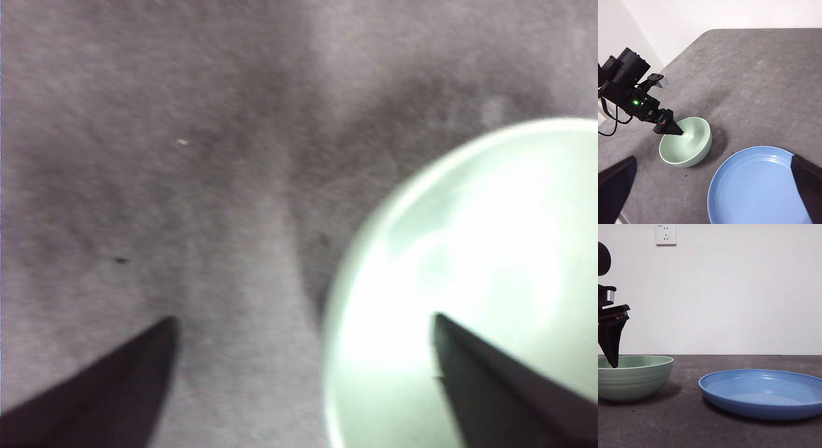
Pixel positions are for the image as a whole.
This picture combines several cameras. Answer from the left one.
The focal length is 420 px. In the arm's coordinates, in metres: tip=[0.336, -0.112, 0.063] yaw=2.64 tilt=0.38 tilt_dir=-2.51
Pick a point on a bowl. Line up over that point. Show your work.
Bowl: at (486, 271)
Where the gripper would land: (309, 326)
Offset right in the image: about 0.080 m
Offset up in the image: about 0.010 m
Image right, in the arm's axes = (cos(yaw), sin(yaw)) = (cos(2.64), sin(2.64)) = (-0.877, 0.481)
Image up, in the arm's axes = (-sin(yaw), cos(yaw)) = (-0.481, -0.877)
Move = offset right * image right + offset up * image up = 0.080 * (-0.877, 0.481) + 0.010 * (-0.481, -0.877) = (-0.075, 0.030) m
New position = tip + move = (0.336, -0.112) + (-0.075, 0.030) = (0.261, -0.082) m
Distance to move = sqrt((-0.075)^2 + 0.030^2) = 0.081 m
Lined up to begin with (within 0.02 m)? 0.081 >= 0.02, so no
